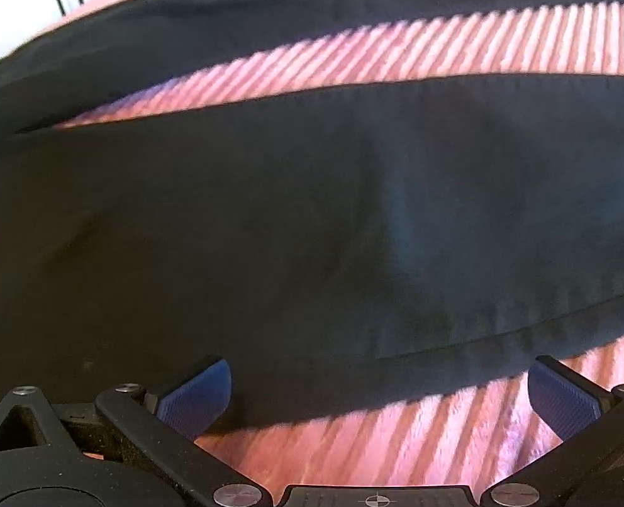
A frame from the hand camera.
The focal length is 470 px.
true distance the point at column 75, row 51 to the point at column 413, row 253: 31.8 centimetres
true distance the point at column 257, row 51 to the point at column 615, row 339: 28.2 centimetres
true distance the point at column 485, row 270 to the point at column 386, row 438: 7.5 centimetres
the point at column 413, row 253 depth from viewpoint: 18.2 centimetres
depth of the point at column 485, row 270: 17.3 centimetres
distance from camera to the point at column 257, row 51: 30.8 centimetres
